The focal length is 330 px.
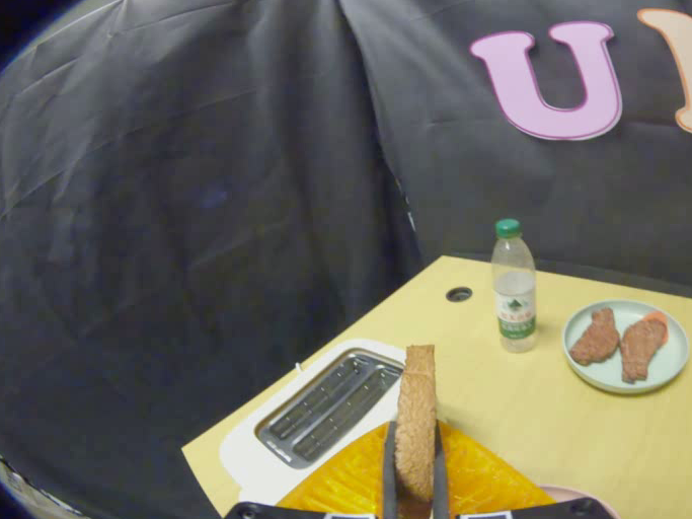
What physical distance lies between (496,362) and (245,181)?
702mm

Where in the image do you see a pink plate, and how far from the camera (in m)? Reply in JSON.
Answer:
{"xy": [570, 494], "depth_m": 0.181}

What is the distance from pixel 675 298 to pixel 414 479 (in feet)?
2.098

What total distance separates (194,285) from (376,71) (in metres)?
0.767

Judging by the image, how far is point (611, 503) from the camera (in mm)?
155

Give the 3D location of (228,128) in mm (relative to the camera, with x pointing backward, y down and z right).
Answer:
(-730, -372, -306)

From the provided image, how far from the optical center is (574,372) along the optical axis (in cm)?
35.1

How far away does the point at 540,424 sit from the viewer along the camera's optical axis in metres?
0.299

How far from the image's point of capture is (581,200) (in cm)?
54.0

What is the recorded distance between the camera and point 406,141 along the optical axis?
0.810 m

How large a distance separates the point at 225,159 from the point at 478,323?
0.700m

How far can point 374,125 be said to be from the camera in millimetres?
858

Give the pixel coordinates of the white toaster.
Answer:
[314,408]

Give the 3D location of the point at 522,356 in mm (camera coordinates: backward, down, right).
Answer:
(-421, 163, 257)

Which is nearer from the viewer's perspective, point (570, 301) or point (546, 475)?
point (546, 475)

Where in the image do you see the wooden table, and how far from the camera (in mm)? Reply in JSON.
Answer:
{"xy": [603, 443], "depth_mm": 230}

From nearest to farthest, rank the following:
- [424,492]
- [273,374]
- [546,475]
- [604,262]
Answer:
1. [424,492]
2. [546,475]
3. [604,262]
4. [273,374]

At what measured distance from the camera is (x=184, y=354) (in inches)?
28.28

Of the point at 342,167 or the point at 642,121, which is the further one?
the point at 342,167

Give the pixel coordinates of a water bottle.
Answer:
[514,286]

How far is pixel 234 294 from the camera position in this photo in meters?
0.782
